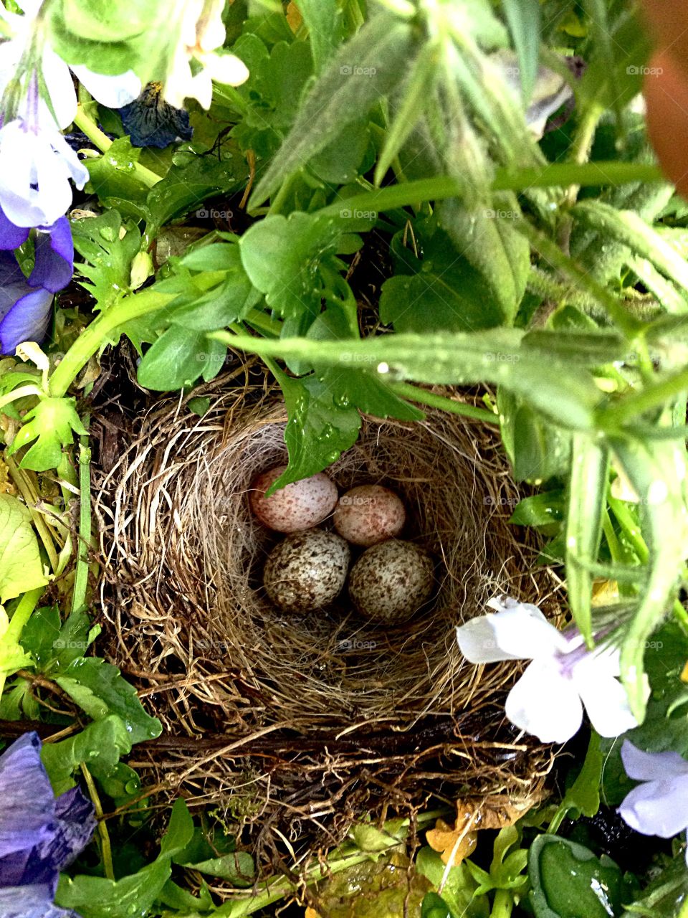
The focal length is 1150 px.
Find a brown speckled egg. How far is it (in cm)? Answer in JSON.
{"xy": [292, 501], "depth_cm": 24.7}
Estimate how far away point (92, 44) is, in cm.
12.9
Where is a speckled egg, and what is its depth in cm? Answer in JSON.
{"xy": [307, 570], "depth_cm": 24.5}
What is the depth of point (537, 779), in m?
0.195
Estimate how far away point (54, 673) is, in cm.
19.4
